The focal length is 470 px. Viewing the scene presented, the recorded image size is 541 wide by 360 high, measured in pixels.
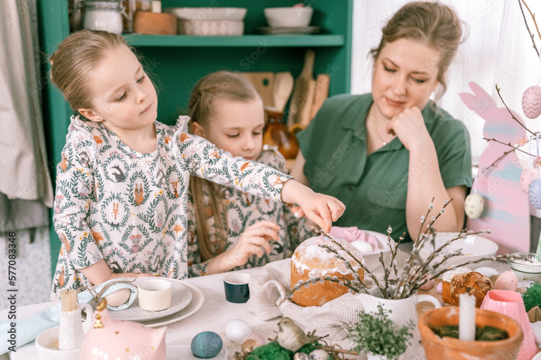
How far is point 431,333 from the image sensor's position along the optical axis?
0.67 meters

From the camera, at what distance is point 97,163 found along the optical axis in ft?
4.09

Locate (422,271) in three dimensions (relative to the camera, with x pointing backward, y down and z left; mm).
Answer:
(-776, 150, -250)

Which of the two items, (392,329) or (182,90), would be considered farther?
(182,90)

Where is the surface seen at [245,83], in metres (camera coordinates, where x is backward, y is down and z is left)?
(-1.61, -0.33, 0.09)

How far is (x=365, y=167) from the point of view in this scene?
1.79 metres

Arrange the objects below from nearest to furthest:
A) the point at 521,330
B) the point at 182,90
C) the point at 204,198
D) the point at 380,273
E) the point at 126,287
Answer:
the point at 521,330, the point at 126,287, the point at 380,273, the point at 204,198, the point at 182,90

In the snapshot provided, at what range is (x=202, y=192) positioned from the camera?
1519mm

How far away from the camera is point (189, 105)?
1.70 m

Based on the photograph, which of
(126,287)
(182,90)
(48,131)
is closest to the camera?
(126,287)

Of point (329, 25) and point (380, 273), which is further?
point (329, 25)

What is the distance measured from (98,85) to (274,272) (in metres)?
0.64

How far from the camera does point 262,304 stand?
1.01 meters

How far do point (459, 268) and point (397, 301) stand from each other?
389 mm

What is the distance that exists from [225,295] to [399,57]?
3.24 feet

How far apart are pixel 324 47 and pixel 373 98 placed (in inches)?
36.4

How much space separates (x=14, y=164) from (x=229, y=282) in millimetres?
1229

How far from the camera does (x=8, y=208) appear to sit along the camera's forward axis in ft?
6.42

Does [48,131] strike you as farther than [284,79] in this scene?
No

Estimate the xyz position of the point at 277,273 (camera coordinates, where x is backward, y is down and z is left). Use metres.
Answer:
(-1.14, 0.23, -0.02)

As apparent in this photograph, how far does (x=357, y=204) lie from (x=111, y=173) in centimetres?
92

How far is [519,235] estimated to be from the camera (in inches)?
54.0

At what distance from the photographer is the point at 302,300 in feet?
3.33
